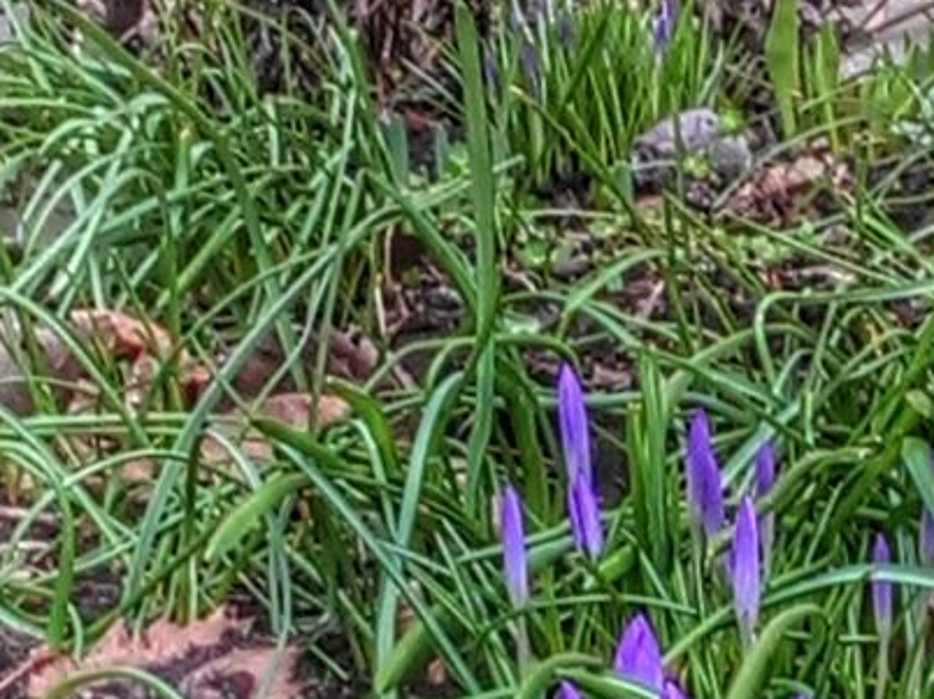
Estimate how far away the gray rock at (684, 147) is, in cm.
91.1
